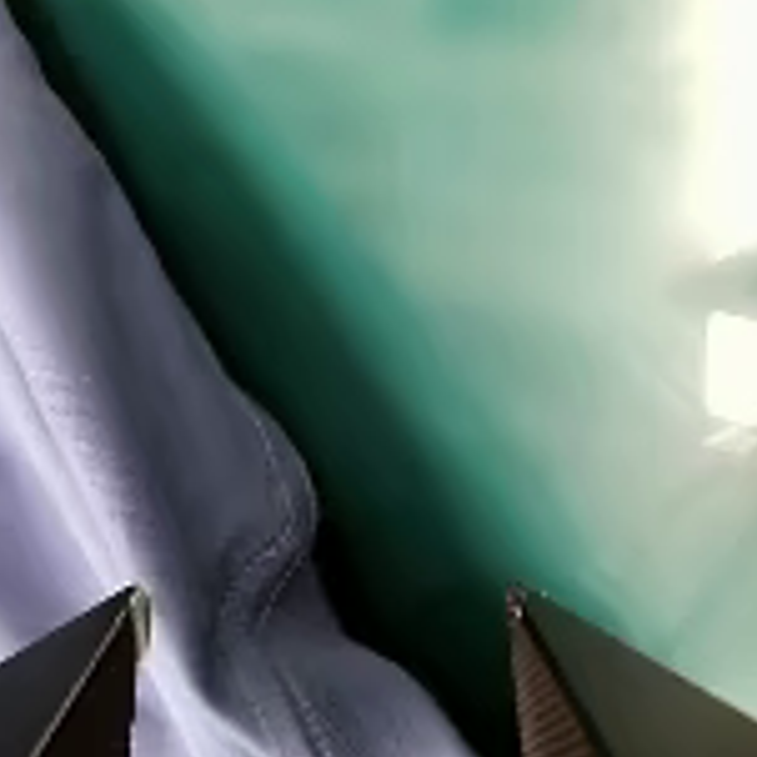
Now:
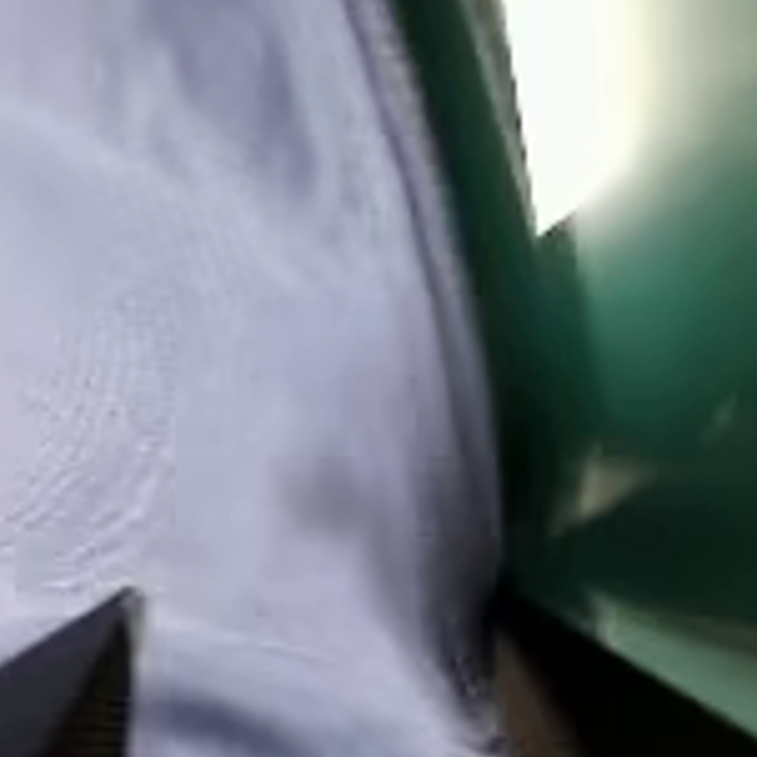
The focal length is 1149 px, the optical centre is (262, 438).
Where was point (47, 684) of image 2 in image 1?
on the gripper
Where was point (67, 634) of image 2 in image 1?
on the gripper
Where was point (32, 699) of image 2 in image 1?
on the gripper
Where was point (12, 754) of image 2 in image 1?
on the gripper
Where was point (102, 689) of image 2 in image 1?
on the gripper
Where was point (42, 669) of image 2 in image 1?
on the gripper
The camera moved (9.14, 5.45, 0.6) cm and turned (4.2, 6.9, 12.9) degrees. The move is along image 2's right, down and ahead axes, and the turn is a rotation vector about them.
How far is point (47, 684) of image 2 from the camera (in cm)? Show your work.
In image 1: it moves with the camera, so can't triangulate
Depth ≈ 13.0 cm
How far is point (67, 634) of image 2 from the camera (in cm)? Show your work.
In image 1: it moves with the camera, so can't triangulate
Depth ≈ 14.6 cm
